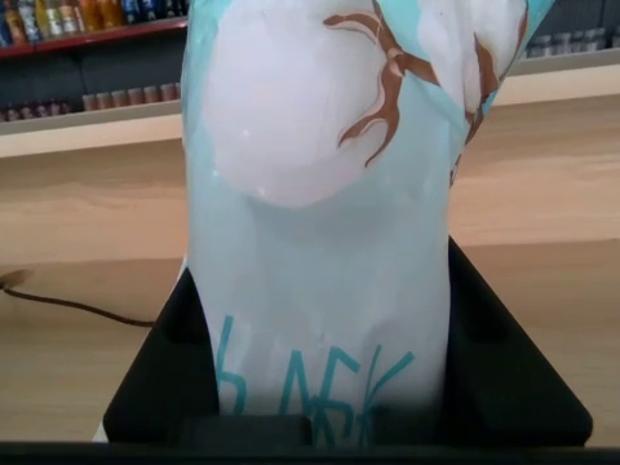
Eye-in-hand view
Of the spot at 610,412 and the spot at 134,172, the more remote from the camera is the spot at 134,172.
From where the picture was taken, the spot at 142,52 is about 185.9 cm away.
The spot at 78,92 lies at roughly 195.8 cm from the camera.
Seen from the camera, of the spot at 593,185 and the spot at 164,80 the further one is the spot at 164,80.
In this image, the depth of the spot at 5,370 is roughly 29.9 cm.
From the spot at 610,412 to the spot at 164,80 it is 204.3 cm.
